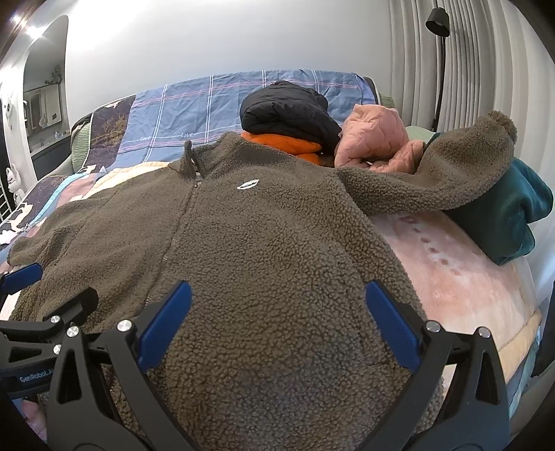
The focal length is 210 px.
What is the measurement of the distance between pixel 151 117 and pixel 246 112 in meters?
0.905

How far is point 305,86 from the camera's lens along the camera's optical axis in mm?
996

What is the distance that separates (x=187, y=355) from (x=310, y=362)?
0.083 meters

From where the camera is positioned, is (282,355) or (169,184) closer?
(282,355)

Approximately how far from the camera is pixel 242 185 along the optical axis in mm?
371

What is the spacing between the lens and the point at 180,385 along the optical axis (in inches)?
3.83

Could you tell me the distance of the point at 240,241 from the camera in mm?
246

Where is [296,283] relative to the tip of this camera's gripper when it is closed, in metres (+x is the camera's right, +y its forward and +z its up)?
(0.016, 0.036, -0.013)

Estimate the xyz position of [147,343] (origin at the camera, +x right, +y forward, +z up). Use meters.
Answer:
(-0.050, 0.062, -0.047)

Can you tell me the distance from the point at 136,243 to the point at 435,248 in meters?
0.414

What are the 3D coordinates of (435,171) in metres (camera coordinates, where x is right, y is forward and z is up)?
(0.225, 0.232, 0.072)

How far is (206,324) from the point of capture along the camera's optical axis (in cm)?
14.4

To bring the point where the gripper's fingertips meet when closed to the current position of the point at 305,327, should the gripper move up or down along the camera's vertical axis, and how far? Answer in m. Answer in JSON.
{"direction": "down", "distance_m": 0.035}

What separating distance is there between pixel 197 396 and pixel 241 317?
0.233ft

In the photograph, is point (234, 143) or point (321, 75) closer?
point (234, 143)

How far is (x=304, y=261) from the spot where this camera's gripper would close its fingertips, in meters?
0.059

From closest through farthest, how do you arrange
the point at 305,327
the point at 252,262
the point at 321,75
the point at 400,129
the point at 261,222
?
the point at 305,327, the point at 252,262, the point at 261,222, the point at 400,129, the point at 321,75

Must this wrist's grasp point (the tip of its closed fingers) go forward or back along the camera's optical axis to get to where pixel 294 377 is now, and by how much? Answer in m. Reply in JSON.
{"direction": "back", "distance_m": 0.024}

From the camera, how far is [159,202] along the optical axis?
13.88 inches

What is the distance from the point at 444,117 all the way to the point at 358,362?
3.978ft

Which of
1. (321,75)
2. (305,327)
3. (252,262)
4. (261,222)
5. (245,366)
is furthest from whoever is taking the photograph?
(321,75)

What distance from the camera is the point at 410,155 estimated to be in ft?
1.145

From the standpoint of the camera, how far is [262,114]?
448 mm

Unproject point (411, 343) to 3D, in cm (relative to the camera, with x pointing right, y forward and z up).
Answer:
(5.3, 6.0, -4.7)

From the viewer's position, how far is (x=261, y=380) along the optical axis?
0.103 metres

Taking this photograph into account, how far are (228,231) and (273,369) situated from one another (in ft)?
0.613
